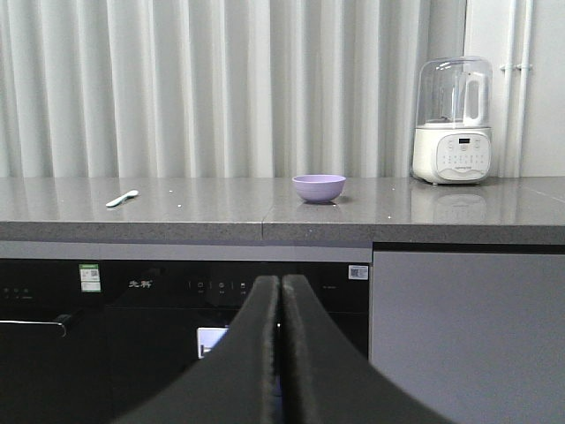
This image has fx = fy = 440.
Seen from the camera, the white blender located at column 452, row 120 lies at a depth of 129 centimeters.
From the lens, the pleated white curtain located at column 222, row 88 is about 149 centimeters away.
Point column 368, row 354 is at a depth of 94 centimeters.
Point column 196, row 396 has a depth from the camera of 6 centimeters.
The range from the camera to point column 362, row 151 is 150 centimeters.
Seen from the camera, point column 559, row 36 lies at a depth of 133 centimeters.
The image puts point column 547, row 141 at a depth of 140 centimeters.
